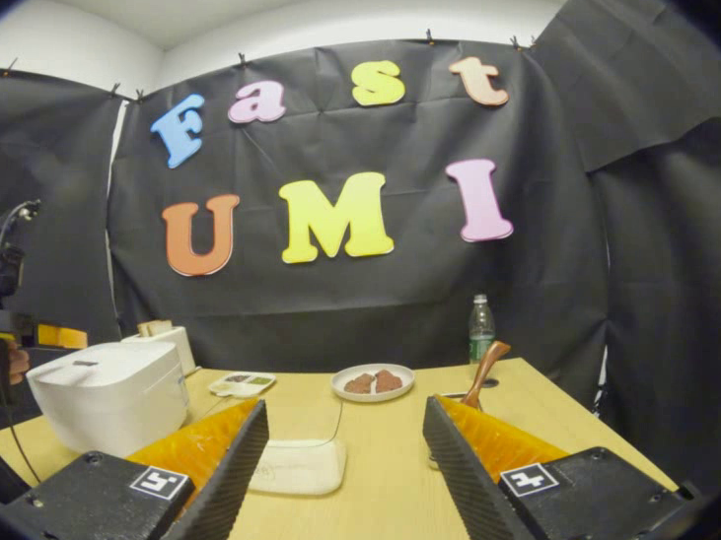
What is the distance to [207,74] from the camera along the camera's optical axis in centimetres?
100.4

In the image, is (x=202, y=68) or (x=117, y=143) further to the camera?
(x=202, y=68)

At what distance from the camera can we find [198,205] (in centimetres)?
98.4

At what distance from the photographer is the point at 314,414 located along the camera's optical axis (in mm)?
575

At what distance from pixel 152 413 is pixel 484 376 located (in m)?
0.535

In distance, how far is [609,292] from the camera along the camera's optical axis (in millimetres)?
828

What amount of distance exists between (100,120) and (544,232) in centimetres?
175.7

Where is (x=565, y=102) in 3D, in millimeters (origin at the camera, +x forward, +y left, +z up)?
(852, -805, 735)

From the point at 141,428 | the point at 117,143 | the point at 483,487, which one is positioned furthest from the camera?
the point at 117,143

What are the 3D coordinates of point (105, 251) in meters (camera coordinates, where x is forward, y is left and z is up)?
(0.845, 0.901, 0.083)

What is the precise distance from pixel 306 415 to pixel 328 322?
40.7 cm

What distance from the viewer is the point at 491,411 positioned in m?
0.500

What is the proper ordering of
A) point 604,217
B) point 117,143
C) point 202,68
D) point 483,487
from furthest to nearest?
point 202,68, point 117,143, point 604,217, point 483,487

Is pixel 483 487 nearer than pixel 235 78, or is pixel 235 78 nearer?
pixel 483 487

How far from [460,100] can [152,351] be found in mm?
1255

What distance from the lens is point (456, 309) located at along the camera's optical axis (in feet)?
2.995

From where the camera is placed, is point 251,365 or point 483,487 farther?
point 251,365

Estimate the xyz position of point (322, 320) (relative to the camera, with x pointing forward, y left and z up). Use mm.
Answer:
(949, 117, -176)

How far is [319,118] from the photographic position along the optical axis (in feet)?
3.298

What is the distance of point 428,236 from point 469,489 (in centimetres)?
89.8

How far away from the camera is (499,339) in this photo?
0.897 metres

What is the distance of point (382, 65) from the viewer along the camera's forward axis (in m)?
0.996

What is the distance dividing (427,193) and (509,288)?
1.375 feet
